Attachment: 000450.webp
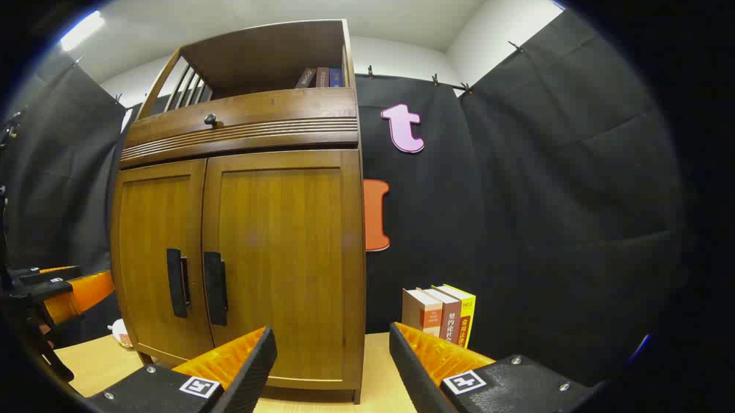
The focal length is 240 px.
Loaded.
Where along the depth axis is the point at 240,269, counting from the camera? About 35.3 cm.
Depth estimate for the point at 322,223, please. About 37.7 cm.
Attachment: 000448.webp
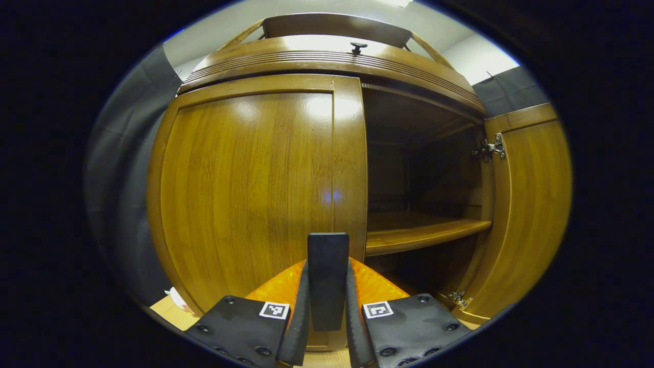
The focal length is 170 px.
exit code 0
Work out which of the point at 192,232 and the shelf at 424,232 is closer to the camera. The point at 192,232.
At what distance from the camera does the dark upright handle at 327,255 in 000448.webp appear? About 11.6 cm.
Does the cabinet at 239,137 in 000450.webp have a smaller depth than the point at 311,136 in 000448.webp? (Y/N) N.
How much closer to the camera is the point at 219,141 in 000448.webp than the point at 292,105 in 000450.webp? 27.9 cm.
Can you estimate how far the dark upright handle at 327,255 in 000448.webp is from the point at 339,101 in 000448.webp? About 16.2 cm.
